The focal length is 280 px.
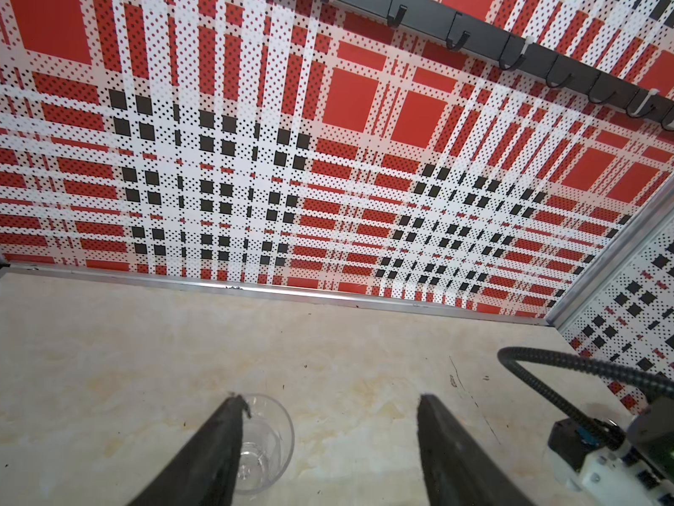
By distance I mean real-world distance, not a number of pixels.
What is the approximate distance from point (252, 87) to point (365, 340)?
427mm

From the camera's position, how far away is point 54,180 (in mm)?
410

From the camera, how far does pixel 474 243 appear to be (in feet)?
2.07

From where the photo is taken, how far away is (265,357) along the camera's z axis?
1.458ft

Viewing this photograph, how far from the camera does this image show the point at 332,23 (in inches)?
14.15

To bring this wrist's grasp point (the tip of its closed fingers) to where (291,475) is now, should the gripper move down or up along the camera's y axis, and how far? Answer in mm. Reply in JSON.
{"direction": "down", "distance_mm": 196}

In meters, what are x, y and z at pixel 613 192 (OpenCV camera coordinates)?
(0.558, -0.115, 0.587)

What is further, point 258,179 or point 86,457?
point 258,179

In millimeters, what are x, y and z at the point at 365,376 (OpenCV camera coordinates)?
(47, 189, 470)

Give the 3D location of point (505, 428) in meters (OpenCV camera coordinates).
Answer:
(0.271, 0.264, 0.468)

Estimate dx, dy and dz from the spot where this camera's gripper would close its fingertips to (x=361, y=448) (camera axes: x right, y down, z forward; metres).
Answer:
(0.034, 0.194, 0.287)

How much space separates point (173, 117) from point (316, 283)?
0.39 m

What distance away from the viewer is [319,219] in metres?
0.54

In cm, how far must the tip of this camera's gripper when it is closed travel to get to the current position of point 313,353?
39.5

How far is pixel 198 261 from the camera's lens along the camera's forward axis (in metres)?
0.55

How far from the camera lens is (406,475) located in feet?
1.22

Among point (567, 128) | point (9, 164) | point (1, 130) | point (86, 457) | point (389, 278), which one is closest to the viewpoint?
point (86, 457)

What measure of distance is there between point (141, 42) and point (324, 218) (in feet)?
1.13

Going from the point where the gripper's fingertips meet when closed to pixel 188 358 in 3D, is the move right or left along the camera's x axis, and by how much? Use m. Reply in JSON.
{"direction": "left", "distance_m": 0.214}

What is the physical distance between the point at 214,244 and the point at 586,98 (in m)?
0.68

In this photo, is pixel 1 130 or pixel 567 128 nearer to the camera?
pixel 1 130

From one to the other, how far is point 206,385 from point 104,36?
428mm

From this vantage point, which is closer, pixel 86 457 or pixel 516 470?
pixel 86 457

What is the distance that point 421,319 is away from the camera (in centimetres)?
61.5

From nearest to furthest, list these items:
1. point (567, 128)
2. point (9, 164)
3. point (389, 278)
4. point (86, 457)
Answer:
point (86, 457) → point (9, 164) → point (567, 128) → point (389, 278)

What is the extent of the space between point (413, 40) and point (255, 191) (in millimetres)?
312

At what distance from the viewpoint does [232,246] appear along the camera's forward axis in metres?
0.54
